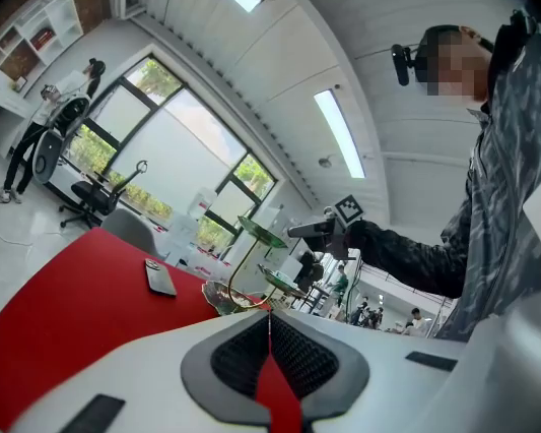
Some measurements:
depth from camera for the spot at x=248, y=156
310.8 centimeters
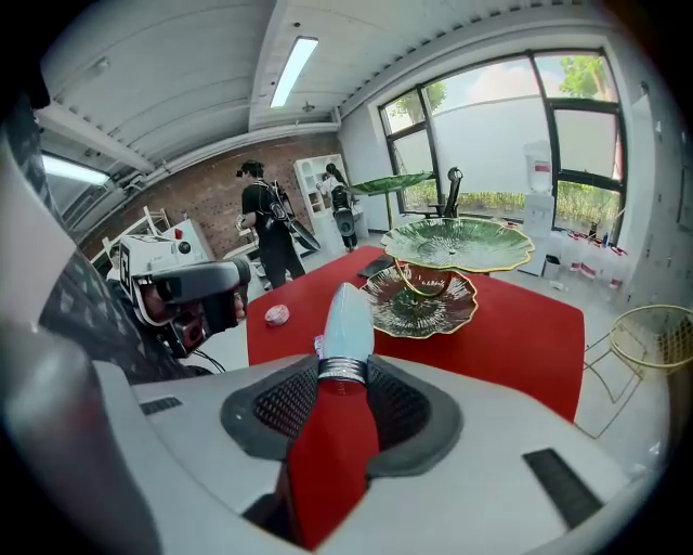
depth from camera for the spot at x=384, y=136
256.7 centimeters
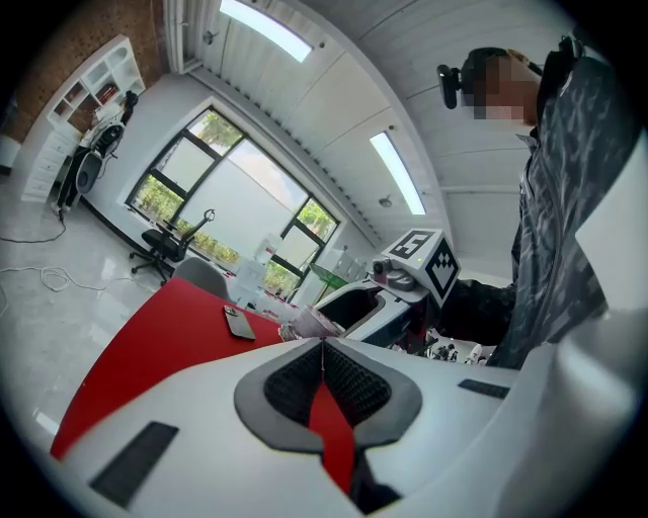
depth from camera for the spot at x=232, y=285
200.1 centimeters
